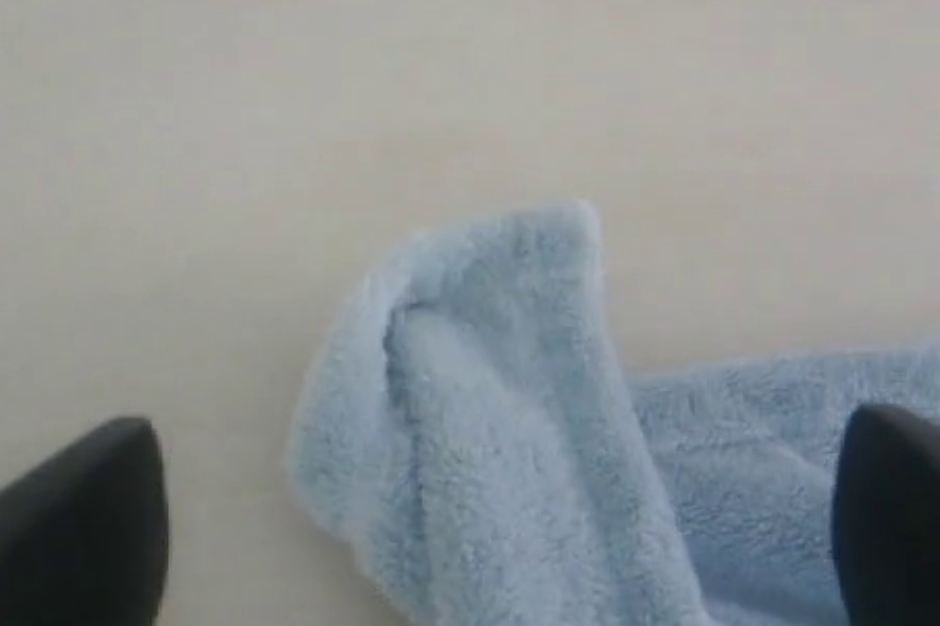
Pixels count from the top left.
the towel seen at (602, 537) lateral offset from the gripper axis (metres; positive means right) = 0.023
gripper approach offset of the towel seen at (602, 537) (metres) = 0.114
